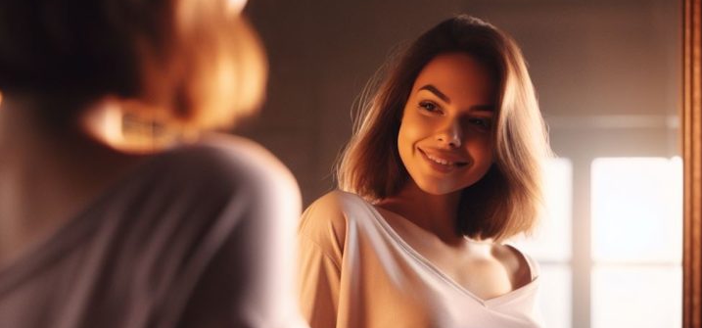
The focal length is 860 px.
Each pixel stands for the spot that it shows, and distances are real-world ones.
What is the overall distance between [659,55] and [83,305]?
1779 mm

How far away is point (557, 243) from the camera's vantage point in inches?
78.1

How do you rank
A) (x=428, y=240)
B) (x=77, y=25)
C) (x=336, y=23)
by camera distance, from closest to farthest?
(x=77, y=25) < (x=428, y=240) < (x=336, y=23)

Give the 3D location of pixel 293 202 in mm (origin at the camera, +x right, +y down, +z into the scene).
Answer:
(-28, 18, 411)

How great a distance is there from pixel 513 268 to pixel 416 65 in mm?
288

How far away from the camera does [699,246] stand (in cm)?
112

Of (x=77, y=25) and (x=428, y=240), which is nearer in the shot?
(x=77, y=25)

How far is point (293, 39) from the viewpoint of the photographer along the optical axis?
178 cm

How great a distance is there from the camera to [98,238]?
376 mm

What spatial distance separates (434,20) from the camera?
166 cm

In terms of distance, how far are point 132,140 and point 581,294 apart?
5.54 feet

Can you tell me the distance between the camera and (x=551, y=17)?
1.89 metres

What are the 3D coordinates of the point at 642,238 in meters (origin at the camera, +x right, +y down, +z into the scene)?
(0.69, 0.18, 2.03)

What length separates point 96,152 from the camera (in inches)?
15.5

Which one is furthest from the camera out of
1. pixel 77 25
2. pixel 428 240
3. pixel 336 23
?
pixel 336 23

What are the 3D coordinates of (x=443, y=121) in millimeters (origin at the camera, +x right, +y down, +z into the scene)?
(100, -46, 927)

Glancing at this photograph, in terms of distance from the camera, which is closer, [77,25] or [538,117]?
[77,25]

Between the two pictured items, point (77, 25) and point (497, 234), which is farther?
point (497, 234)

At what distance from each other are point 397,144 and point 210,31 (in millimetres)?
613

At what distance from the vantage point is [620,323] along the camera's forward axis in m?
2.00

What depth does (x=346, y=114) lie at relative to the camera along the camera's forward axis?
1722 millimetres

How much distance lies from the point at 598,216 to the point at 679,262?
0.21 meters

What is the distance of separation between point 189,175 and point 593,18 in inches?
66.2
